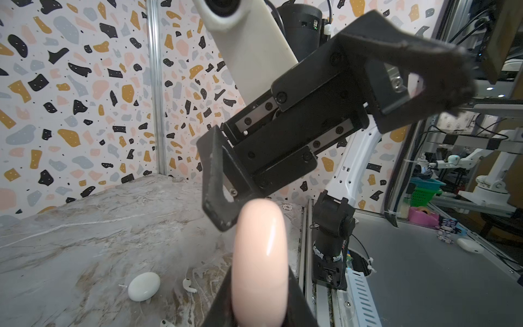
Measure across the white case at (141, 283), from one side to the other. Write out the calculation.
Actual size: about 4.8 cm
Edges: (135, 277), (152, 296)
Size in pixels = sqrt((152 - 135)^2 + (296 - 277)^2) = 25 px
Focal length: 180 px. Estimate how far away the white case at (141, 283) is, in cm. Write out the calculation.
Distance = focal length * actual size / size in pixels = 180 * 4.8 / 25 = 34.6 cm
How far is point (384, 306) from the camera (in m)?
0.36
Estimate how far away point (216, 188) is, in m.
0.09
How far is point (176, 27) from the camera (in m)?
0.76
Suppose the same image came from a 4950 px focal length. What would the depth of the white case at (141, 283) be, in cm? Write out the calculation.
Distance = focal length * actual size / size in pixels = 4950 * 4.8 / 25 = 950.4 cm
